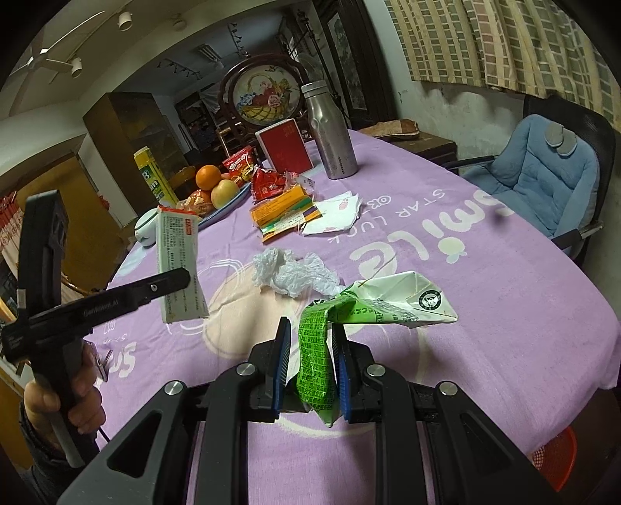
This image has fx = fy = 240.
Can you tell me which is farther away, the crumpled white plastic wrap located at (295, 272) or the white napkin located at (333, 213)? -> white napkin
In this picture, how far from the camera is the orange box located at (281, 202) in mm? Number only. -> 385
Based on this photo, what's the distance between the red snack wrapper located at (268, 182) and the orange box located at (281, 202) in mm? Number only. -> 169
Going by depth from the camera, is the red snack wrapper located at (268, 182) the nearer one relative to the spot at pixel (370, 183)? Return a boolean. -> false
Note to self: check how much farther the red box located at (285, 145) is from the camera than the steel bottle located at (329, 132). Use mm. Number only. -> 114
distance camera the spot at pixel (420, 283)
Use mm. Number only. -> 112
Estimate depth: the spot at pixel (391, 251). Use mm. Number only. -> 273
Tell me if the spot at pixel (214, 370) is farther away than the spot at pixel (467, 110). Return a boolean. -> false
